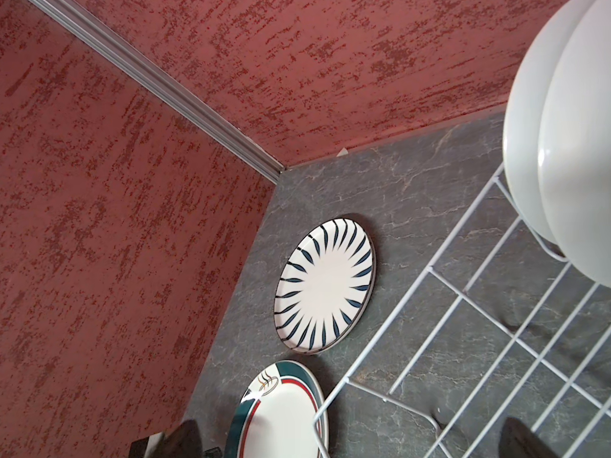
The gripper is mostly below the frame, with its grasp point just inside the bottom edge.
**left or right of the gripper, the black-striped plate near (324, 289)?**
left

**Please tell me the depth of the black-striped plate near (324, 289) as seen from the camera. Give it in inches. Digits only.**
20.5

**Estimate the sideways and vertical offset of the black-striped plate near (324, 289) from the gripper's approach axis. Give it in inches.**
1.0 to the left, then 7.9 down

